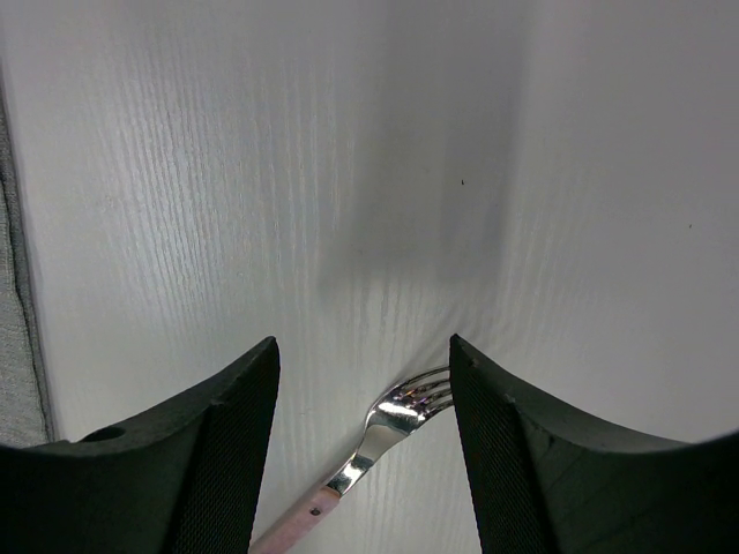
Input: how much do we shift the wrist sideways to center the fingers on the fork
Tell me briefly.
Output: Approximately 2.5 centimetres right.
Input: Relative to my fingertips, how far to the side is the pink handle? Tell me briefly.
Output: About 2.8 centimetres left, I think.
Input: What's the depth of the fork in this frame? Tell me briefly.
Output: Around 19.3 centimetres.
